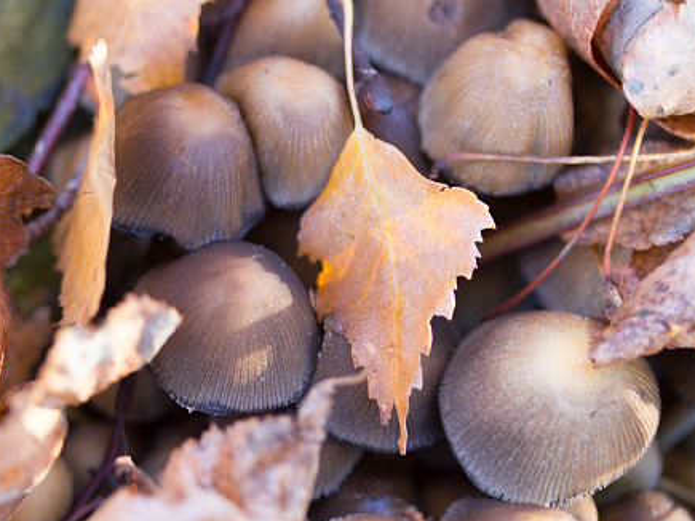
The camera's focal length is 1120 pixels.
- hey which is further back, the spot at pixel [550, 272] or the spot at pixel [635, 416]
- the spot at pixel [550, 272]
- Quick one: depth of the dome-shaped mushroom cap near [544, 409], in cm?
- 15.0 cm
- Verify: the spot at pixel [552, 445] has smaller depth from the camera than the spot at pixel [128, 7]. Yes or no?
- yes
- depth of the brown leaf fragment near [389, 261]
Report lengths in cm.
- 15.4 cm
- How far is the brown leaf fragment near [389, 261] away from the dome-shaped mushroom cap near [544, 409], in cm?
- 2.9 cm
